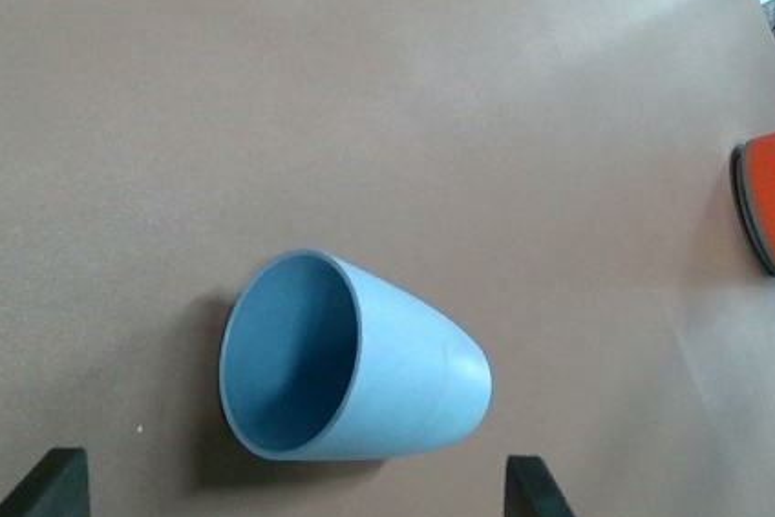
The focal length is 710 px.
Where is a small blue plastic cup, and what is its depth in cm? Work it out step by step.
Location: (318, 364)
Edges: (222, 355), (483, 355)
Apparent size = 483 − 222 = 261 px
Physical size ≈ 10.8 cm
Distance from the camera = focal length × physical size / apparent size = 710 × 10.8 / 261 = 29.4 cm
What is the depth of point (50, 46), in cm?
27.5
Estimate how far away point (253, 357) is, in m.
0.288
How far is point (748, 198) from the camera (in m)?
0.769
